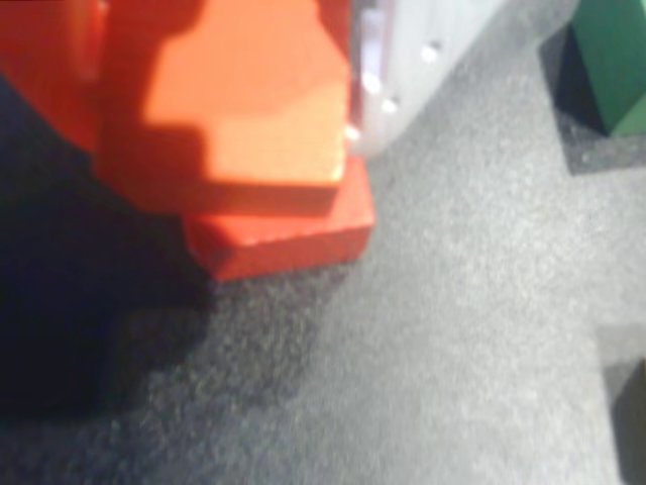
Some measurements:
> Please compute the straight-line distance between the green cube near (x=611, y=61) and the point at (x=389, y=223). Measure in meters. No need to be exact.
About 0.03 m.
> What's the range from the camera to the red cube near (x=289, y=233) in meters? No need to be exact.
0.06 m from the camera.
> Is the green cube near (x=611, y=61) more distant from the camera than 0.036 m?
yes
